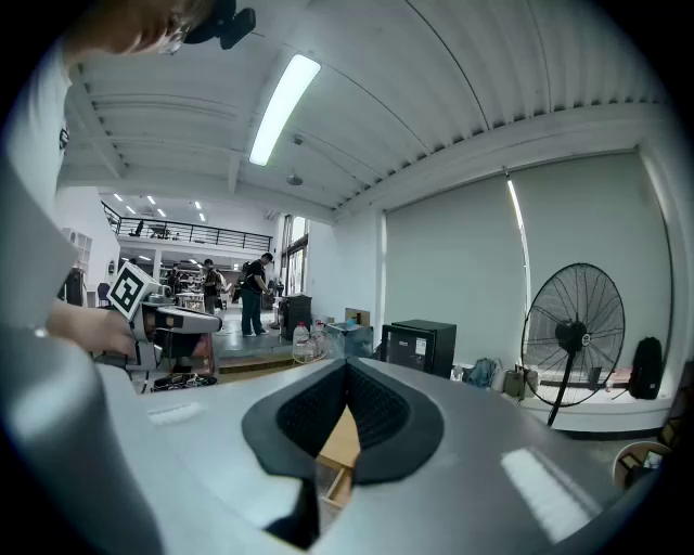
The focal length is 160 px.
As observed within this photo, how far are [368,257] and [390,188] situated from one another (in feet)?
3.55

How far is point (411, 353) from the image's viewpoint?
0.99 meters

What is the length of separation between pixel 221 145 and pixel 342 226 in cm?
234.2

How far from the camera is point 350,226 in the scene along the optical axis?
2.95 meters

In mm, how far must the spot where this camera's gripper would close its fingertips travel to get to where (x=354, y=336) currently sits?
2059

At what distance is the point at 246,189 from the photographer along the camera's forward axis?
222.1 centimetres

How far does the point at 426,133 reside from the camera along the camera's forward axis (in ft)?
4.31

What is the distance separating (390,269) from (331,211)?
5.907ft

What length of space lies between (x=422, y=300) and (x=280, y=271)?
5.51m

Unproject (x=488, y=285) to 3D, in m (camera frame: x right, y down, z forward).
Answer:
(1.470, 0.074, 1.377)

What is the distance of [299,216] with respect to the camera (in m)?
2.94

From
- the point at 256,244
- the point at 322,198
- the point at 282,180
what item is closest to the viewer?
the point at 282,180

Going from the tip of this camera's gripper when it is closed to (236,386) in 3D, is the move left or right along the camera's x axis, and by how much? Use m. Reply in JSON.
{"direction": "left", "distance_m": 0.043}

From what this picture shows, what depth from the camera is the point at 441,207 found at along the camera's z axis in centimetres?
180.7

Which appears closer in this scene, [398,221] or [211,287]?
[398,221]

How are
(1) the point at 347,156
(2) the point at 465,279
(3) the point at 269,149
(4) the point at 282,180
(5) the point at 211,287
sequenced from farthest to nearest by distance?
(5) the point at 211,287, (4) the point at 282,180, (1) the point at 347,156, (2) the point at 465,279, (3) the point at 269,149

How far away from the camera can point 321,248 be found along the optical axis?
371.5 centimetres

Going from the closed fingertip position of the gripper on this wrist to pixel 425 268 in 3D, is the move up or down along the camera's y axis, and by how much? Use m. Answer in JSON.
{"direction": "up", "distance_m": 0.183}

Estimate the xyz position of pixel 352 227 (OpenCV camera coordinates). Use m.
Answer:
(0.125, -0.932, 2.885)

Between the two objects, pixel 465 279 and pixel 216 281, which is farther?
pixel 216 281

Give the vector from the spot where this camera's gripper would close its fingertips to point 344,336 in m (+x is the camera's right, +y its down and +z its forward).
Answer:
(-0.015, 0.668, 1.855)

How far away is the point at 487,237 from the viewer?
1390 millimetres

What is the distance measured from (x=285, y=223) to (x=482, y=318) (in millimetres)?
6679

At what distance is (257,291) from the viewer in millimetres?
2760

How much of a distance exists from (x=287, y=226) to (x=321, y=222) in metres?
3.52

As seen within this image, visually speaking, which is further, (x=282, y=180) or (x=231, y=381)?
(x=282, y=180)

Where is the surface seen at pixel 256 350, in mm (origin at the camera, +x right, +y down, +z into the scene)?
(-1474, 1190, 2373)
